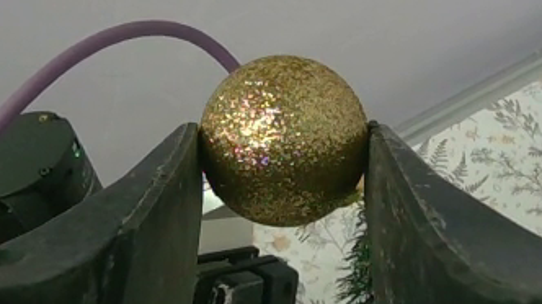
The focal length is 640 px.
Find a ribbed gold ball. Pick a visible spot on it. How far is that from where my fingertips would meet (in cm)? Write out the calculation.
Where the fingertips would meet: at (279, 142), depth: about 14.9 cm
Ribbed gold ball: at (283, 125), depth: about 13.0 cm
Forward = object depth - fingertip depth = 13.0 - 14.9 = -1.9 cm
Right of the fingertips: about 0.1 cm
Down from the fingertips: about -0.6 cm
Total distance = sqrt(forward^2 + right^2 + down^2) = sqrt((-1.9)^2 + 0.1^2 + (-0.6)^2) = 2.0 cm
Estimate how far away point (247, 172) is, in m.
0.129
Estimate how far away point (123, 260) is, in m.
0.073
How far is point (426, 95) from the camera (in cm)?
82.3
